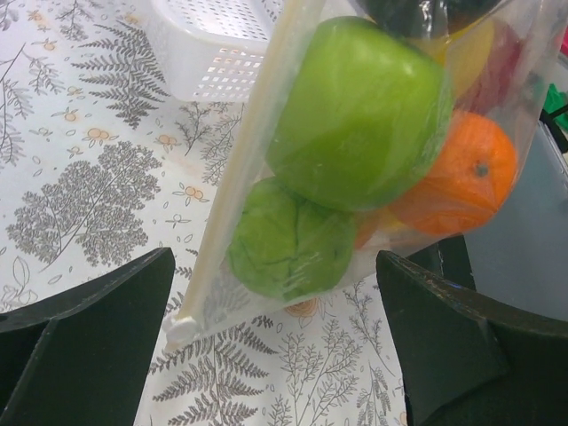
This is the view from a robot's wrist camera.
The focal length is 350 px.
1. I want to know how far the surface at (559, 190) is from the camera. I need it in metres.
That's 0.73 metres.
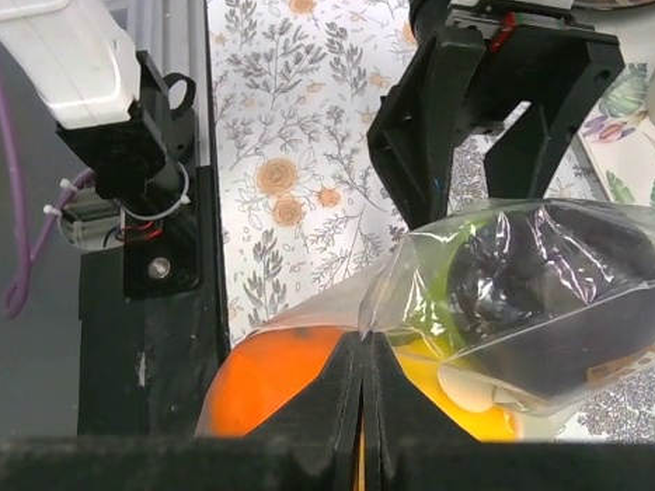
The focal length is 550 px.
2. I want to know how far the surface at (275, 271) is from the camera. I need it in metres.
That's 0.48 metres.
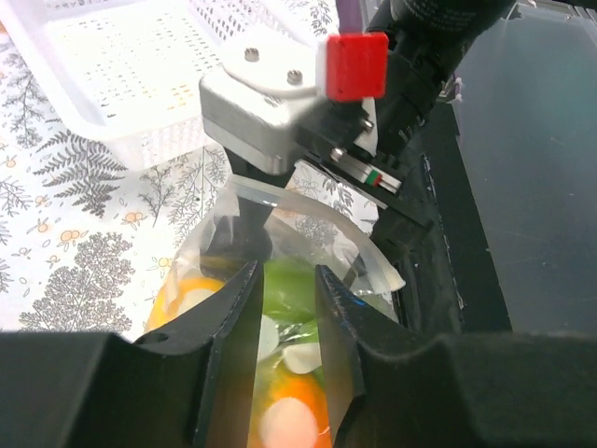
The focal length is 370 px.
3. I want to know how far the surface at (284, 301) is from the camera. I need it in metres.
That's 0.22 metres.
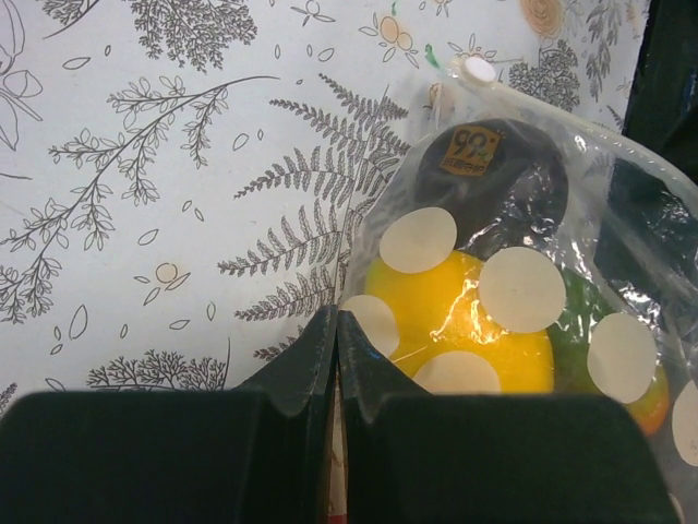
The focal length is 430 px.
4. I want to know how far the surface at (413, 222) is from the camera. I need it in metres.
That's 0.17 metres.
